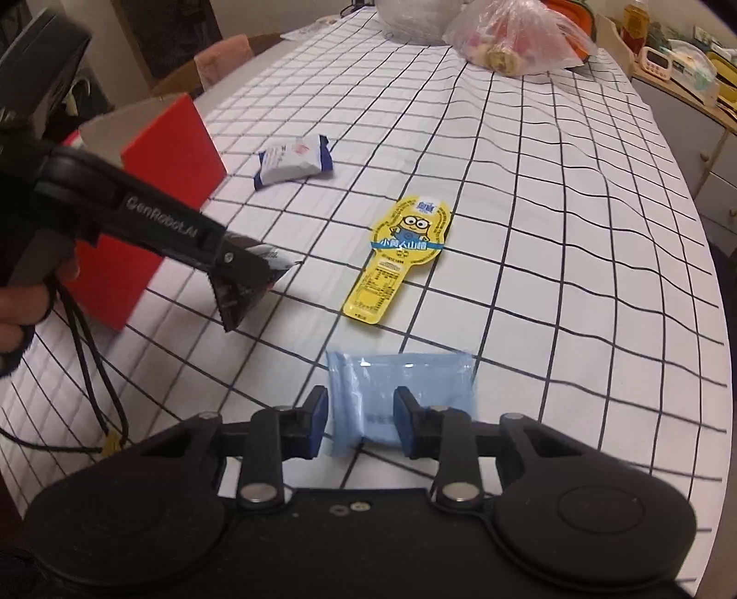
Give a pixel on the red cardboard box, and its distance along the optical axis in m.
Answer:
[175, 152], 0.255 m

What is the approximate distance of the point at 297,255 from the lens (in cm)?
26.0

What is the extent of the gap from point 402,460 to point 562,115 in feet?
1.420

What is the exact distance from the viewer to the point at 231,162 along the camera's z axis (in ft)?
1.133

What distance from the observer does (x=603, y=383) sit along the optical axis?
17.7cm

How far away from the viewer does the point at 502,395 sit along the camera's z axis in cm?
18.6

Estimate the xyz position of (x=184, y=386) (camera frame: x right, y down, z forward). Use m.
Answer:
(-0.126, 0.052, 0.216)

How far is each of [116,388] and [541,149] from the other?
45.6cm

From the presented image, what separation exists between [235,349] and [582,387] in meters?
0.232

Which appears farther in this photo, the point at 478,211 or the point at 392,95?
the point at 392,95

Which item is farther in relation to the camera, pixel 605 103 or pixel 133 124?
pixel 605 103

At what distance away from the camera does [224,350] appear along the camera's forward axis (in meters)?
0.227

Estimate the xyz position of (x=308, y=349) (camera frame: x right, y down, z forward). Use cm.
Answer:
(-3.5, 2.3, 21.9)

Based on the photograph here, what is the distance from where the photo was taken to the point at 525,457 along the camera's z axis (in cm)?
6.5

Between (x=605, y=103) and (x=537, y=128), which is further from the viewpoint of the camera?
(x=605, y=103)

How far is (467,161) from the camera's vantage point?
0.290 metres

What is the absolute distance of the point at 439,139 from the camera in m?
0.314

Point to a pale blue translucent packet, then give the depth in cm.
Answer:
(430, 378), 18.9 cm

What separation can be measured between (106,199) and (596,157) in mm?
413
